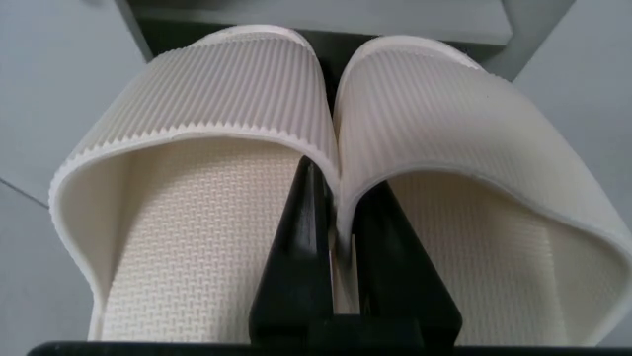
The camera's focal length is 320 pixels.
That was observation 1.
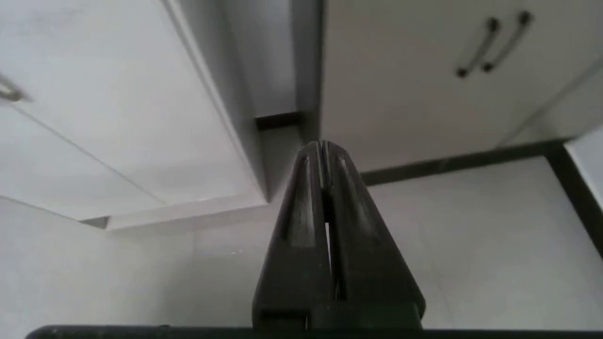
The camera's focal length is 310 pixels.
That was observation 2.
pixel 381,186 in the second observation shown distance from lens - 1.149 metres
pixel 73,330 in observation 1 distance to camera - 0.648 metres
